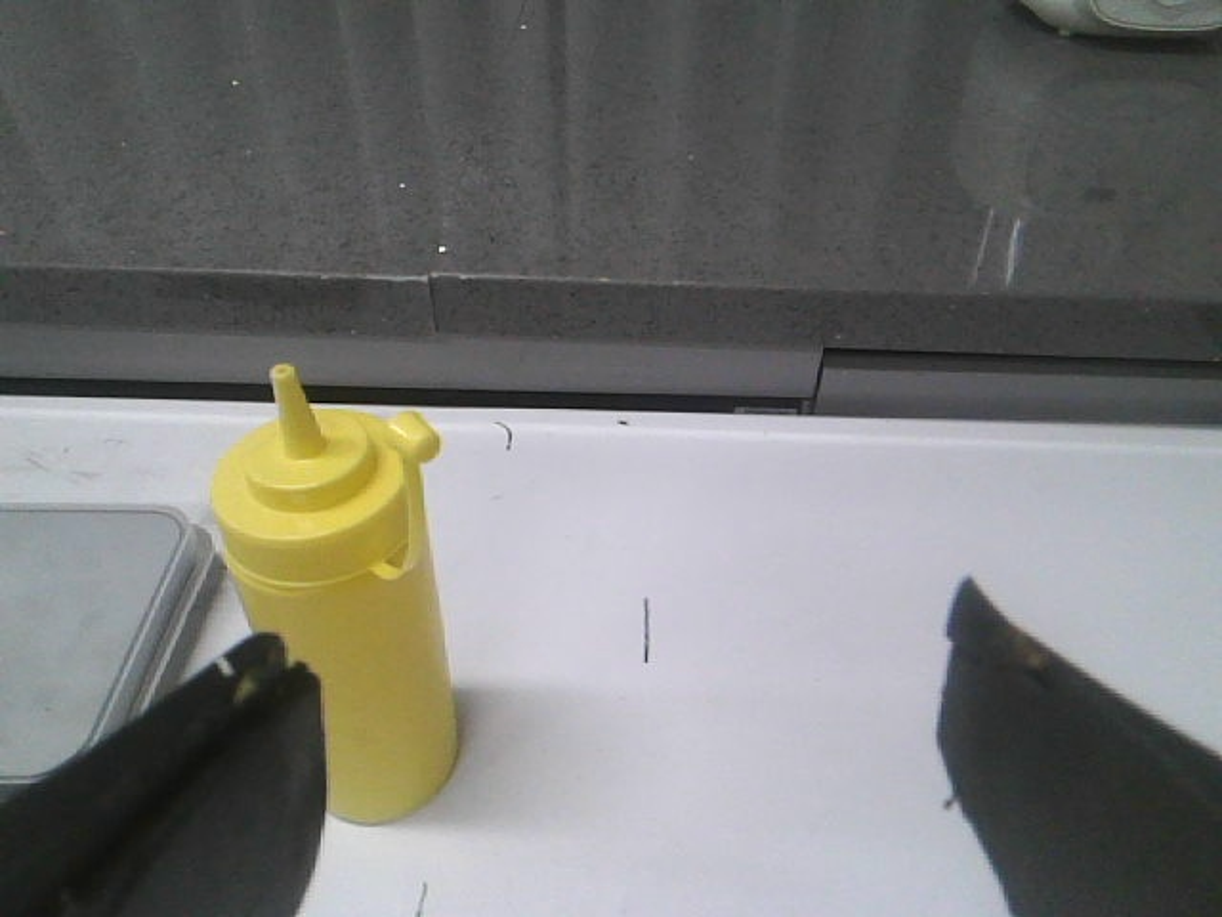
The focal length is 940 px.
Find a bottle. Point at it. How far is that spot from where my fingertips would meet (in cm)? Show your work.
Where the fingertips would meet: pixel (629, 694), depth ≈ 11.7 cm
Bottle: pixel (356, 595), depth ≈ 28.4 cm
Forward = object depth − fingertip depth = 28.4 − 11.7 = 16.7 cm
Right of the fingertips ≈ -7.8 cm
Down from the fingertips ≈ 1.6 cm
Straight-line distance = √(forward² + right² + down²) = √(16.7² + (-7.8)² + 1.6²) = 18.5 cm
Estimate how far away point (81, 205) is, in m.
0.56
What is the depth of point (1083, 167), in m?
0.63
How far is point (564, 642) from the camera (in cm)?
44.0
